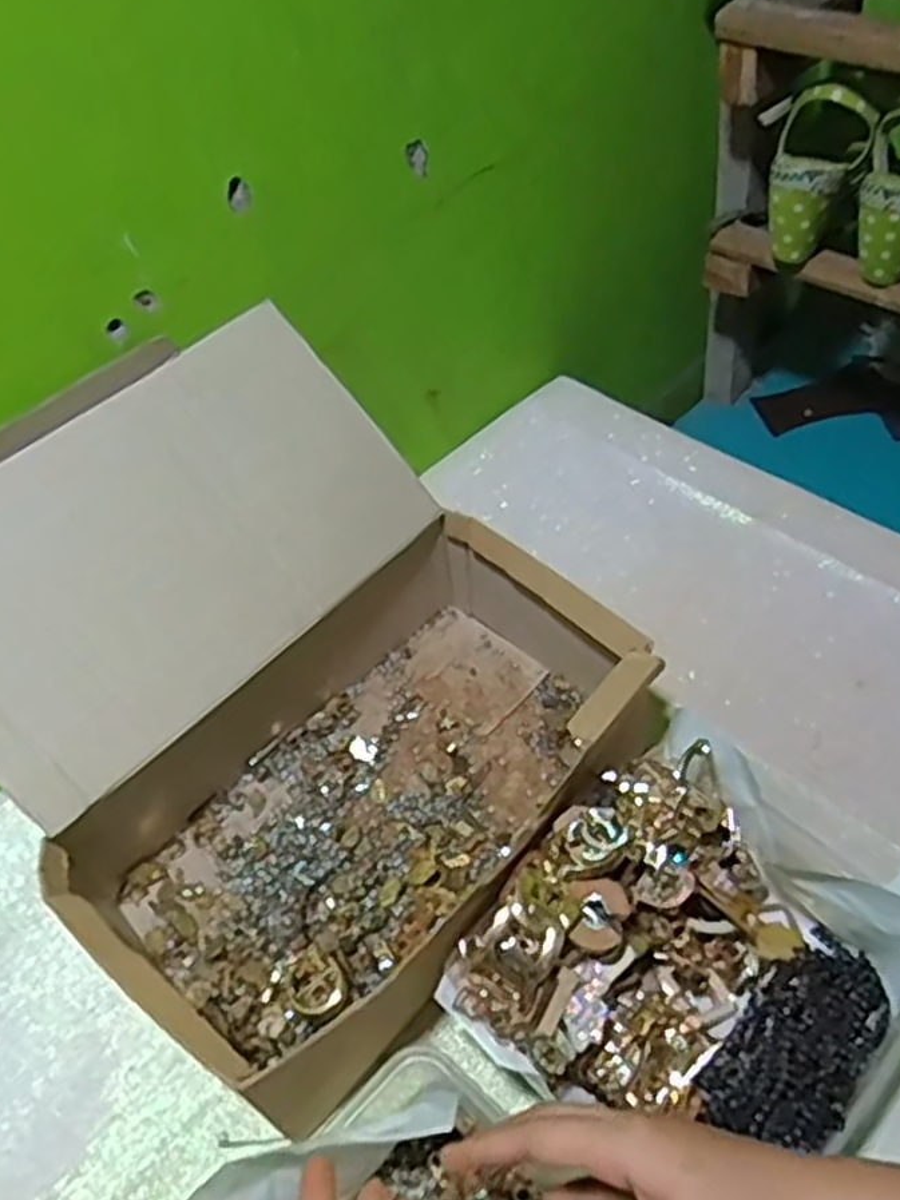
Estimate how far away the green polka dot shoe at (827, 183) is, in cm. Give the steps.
Opposite edges: (844, 84), (782, 269)
Real size across the view ≈ 17.2 cm
Apparent size = √((844 - 782)² + (269 - 84)²) = 195 px
Focal length ≈ 930 px
Depth = focal length × real size / apparent size = 930 × 17.2 / 195 = 82.0 cm
